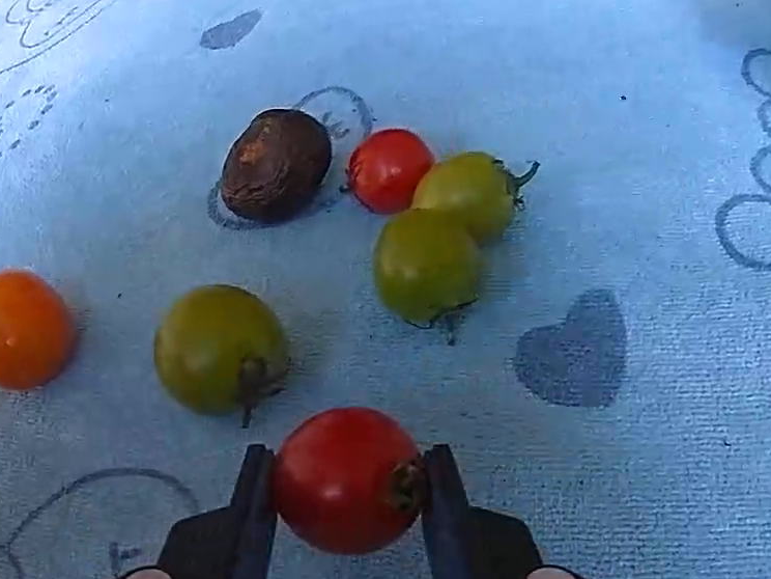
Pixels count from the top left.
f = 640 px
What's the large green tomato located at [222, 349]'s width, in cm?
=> 3.5 cm
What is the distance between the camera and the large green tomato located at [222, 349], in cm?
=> 15.6 cm
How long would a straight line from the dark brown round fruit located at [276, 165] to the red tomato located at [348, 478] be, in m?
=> 0.122 m
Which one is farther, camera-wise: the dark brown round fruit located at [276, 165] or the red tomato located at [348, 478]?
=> the dark brown round fruit
